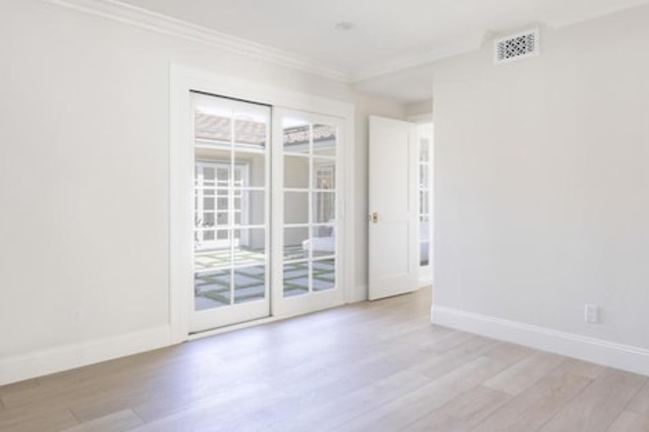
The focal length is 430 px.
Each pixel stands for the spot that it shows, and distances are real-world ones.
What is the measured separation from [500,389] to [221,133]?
290cm

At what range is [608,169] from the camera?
2.87 meters

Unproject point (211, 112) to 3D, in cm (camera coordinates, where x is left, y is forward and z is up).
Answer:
(96, 370, 89)

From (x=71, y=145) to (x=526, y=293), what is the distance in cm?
350

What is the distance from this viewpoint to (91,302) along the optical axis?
3059mm

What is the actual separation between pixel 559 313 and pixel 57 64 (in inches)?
155

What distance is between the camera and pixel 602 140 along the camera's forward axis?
114 inches

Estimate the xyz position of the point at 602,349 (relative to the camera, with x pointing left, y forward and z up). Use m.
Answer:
(-1.94, 2.92, -0.93)

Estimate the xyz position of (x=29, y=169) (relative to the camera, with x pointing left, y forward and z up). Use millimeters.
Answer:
(1878, 2798, 302)

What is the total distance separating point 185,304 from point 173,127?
1.41m

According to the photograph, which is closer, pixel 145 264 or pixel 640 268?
pixel 640 268

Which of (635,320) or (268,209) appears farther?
(268,209)

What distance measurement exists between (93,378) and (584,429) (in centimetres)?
285

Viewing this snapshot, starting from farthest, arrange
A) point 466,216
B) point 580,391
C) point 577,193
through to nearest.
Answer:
point 466,216 > point 577,193 > point 580,391

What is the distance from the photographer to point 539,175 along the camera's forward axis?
3241 millimetres

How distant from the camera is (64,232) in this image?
2932 millimetres

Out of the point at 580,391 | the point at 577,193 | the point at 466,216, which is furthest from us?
the point at 466,216

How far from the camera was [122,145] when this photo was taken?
317 cm

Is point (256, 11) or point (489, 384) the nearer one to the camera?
point (489, 384)

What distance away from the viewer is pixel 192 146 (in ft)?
11.6

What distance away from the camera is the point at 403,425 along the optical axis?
2152mm

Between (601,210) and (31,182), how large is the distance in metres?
3.82

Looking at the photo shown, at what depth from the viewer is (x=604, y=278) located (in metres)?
2.92
